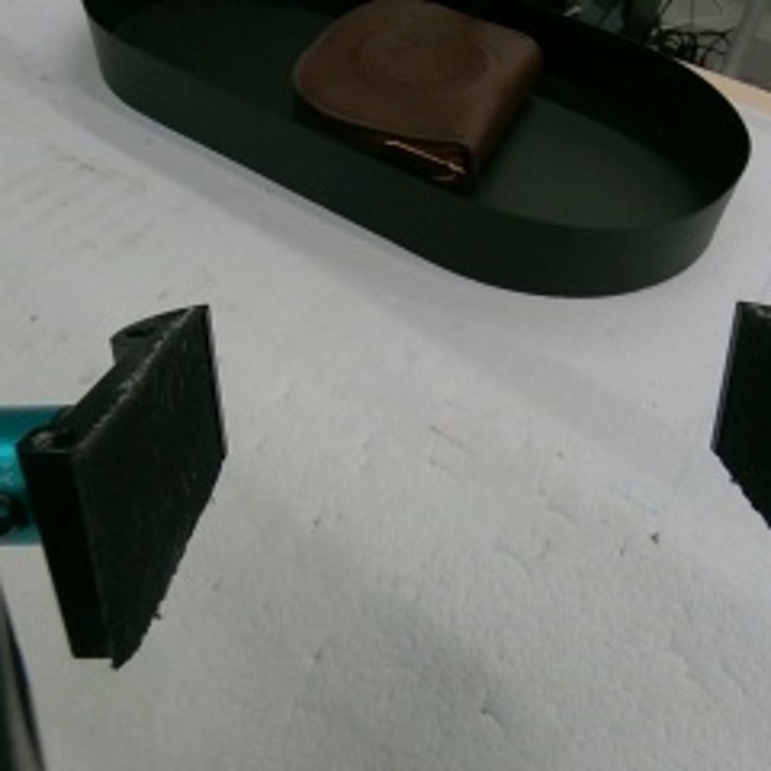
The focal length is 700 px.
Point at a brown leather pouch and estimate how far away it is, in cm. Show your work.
Location: (412, 78)
Edges: (323, 36), (510, 121)
Apparent size = √((510 - 323)² + (121 - 36)²) = 205 px
Real size ≈ 8.5 cm
Distance = focal length × real size / apparent size = 700 × 8.5 / 205 = 29.0 cm
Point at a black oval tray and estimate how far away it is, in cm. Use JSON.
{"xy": [602, 168], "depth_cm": 29.3}
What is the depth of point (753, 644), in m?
0.163
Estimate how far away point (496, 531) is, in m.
0.176
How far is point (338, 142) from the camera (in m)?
0.235
